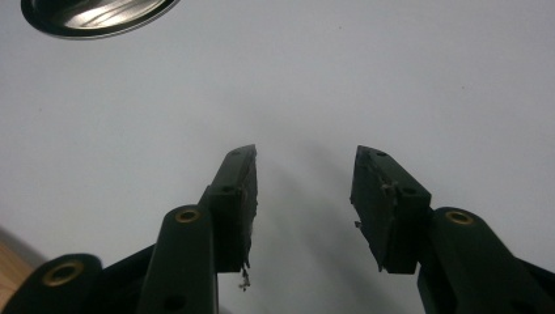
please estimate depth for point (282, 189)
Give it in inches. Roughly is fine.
6in
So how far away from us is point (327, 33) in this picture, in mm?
215mm
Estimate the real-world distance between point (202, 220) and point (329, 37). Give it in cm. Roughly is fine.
19cm
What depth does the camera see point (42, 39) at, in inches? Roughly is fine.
9in
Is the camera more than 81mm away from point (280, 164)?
Yes
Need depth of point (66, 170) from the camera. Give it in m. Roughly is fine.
0.17m
